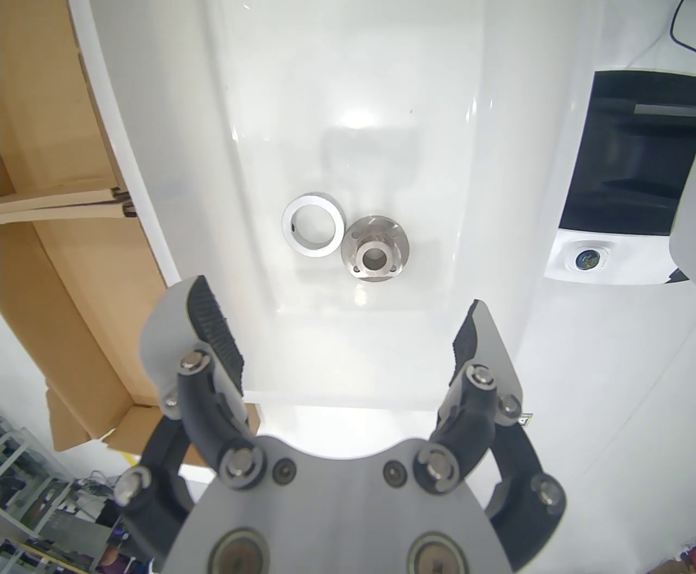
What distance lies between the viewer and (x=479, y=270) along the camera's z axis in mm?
218

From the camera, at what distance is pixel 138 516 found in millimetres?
55

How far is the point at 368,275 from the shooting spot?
210mm

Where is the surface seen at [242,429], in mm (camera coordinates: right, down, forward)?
(-26, 38, 69)

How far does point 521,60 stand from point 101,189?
0.882 feet

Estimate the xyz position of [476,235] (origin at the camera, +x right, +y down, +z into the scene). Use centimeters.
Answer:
(10.8, -4.4, 20.4)

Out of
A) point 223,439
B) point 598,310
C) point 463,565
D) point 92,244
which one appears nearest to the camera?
point 463,565

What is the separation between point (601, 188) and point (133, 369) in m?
0.957

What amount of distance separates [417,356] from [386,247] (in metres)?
0.135

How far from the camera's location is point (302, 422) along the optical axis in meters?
0.359

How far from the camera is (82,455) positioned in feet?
7.529

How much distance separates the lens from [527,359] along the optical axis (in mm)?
1168

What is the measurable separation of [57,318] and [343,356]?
339mm

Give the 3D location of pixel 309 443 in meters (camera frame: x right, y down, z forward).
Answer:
(-0.046, 0.229, 0.383)

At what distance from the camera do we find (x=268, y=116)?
0.603 ft

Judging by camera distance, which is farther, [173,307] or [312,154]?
[312,154]

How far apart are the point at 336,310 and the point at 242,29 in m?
0.224

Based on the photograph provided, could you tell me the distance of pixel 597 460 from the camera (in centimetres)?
151.2

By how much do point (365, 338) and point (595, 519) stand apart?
3292 mm

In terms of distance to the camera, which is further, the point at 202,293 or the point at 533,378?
the point at 533,378

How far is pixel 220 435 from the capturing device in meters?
0.065

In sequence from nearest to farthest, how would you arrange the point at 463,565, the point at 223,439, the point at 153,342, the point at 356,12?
the point at 463,565 < the point at 223,439 < the point at 153,342 < the point at 356,12

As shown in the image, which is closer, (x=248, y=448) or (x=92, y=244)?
(x=248, y=448)
